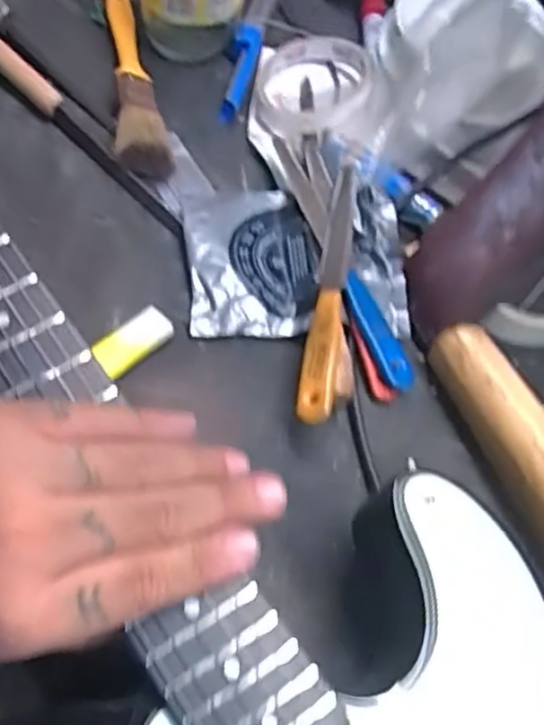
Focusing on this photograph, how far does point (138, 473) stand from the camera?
0.235 meters

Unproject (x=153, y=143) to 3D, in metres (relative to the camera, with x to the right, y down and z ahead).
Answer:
(-0.082, -0.134, 0.455)

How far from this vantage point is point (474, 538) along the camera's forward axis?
28.6cm

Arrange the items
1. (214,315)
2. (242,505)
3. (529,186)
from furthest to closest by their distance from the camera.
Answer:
1. (214,315)
2. (529,186)
3. (242,505)

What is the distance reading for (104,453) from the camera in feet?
0.764

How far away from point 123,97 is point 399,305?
0.755 ft

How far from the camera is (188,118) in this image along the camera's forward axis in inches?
19.81

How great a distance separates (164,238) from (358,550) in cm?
23.8

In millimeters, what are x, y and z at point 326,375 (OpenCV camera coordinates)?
(26, 12, 372)

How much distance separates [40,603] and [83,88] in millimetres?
403

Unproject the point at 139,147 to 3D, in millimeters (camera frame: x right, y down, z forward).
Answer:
(-91, -131, 453)

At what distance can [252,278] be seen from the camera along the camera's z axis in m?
0.425

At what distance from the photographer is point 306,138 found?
486mm

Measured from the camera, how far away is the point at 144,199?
1.478ft

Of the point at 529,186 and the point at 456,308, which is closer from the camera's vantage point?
the point at 529,186

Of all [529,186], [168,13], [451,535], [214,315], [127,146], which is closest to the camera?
[451,535]

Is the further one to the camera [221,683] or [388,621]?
[388,621]

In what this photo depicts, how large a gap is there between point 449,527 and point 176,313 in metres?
0.204

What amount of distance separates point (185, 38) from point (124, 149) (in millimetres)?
106

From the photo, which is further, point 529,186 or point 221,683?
point 529,186

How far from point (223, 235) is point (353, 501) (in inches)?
7.52

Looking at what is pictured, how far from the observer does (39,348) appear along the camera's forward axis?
270mm

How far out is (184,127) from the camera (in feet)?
1.623
